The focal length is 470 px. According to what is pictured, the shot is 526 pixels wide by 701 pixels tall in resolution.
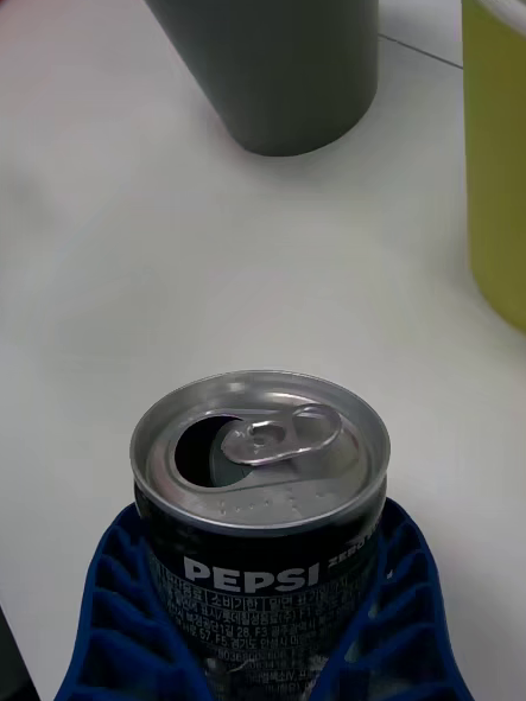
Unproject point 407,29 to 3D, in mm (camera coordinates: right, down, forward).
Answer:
(142, -316, 452)

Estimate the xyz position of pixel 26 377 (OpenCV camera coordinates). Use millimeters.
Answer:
(-220, 25, 430)

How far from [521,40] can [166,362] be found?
31.7cm

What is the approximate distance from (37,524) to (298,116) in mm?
399

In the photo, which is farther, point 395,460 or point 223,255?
point 223,255

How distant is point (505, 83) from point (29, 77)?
67.2 cm

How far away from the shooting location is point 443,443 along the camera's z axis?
0.309 metres

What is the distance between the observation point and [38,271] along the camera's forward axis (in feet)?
1.565

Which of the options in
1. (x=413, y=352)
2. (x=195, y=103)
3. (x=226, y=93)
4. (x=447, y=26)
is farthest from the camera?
(x=195, y=103)

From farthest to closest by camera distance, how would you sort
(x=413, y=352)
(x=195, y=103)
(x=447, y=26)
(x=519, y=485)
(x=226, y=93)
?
(x=195, y=103) > (x=447, y=26) > (x=226, y=93) > (x=413, y=352) > (x=519, y=485)

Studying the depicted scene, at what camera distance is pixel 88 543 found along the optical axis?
1.159 ft

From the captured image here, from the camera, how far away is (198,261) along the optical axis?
0.422 metres

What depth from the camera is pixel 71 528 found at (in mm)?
362

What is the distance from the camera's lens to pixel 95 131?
536 millimetres

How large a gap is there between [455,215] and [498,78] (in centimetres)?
21.8

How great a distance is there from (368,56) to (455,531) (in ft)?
1.215

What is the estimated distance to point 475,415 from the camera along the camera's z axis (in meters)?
0.309

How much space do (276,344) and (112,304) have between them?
16.7 centimetres

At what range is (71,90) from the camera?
22.82 inches

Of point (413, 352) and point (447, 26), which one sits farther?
point (447, 26)

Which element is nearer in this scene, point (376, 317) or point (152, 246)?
point (376, 317)

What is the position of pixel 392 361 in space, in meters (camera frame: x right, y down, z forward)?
(0.093, 0.008, 0.339)

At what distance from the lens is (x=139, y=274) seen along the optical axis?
0.437 metres
